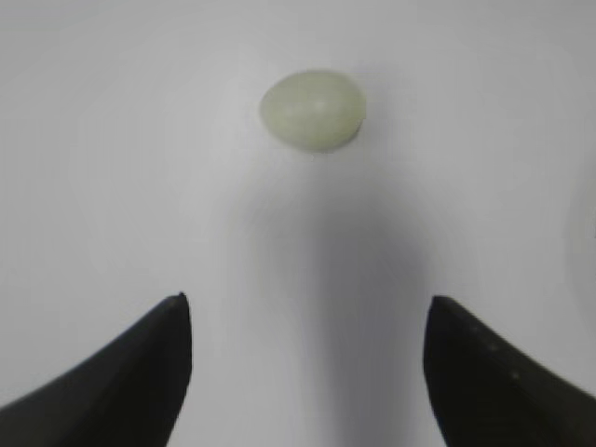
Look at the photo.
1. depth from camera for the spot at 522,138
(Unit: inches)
approximately 10.9 in
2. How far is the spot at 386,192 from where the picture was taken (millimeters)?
approximately 279 mm
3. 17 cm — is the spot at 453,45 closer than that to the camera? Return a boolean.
false
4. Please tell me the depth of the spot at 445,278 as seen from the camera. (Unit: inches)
approximately 11.4 in
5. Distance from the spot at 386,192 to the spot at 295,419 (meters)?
approximately 0.155 m
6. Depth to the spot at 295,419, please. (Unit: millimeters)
approximately 293 mm
